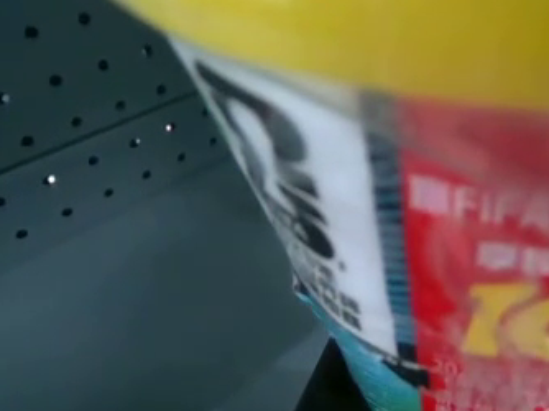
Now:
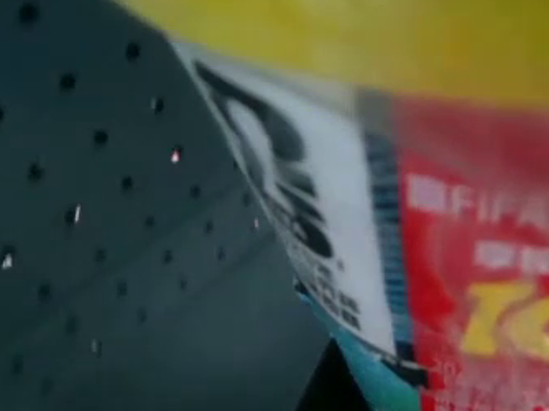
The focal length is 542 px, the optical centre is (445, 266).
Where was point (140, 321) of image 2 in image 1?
[105, 191]
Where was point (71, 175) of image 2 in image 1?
[59, 43]
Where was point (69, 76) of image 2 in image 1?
out of view
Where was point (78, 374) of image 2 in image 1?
[48, 222]
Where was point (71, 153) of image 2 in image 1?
[60, 25]
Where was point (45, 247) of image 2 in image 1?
[32, 98]
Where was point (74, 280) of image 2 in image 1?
[53, 135]
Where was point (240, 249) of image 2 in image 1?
[197, 153]
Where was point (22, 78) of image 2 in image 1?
out of view
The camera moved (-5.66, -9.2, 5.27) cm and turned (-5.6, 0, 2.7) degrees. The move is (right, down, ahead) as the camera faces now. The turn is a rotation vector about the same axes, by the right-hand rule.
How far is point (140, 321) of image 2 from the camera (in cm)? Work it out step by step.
Same point in image 1: (105, 191)
Lens distortion: small
Corrected for the turn = (105, 191) rotated by (5.6, 0, -2.7) degrees = (95, 153)
Shift in y = 153 - 321 = -168 px
Pixels from centre = 153 - 266 = -113 px
Depth = (focal length × move down - pixels from centre × move ahead) / shift = (542 × (-9.2) - (-113) × 5.27) / (-168) = (-4986.4 - (-595.51)) / (-168) = -4390.89 / (-168) = 26.1 cm
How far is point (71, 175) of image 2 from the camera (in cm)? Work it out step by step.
Same point in image 1: (59, 43)
Lens distortion: too large to triangulate
Estimated depth ≈ 19.9 cm
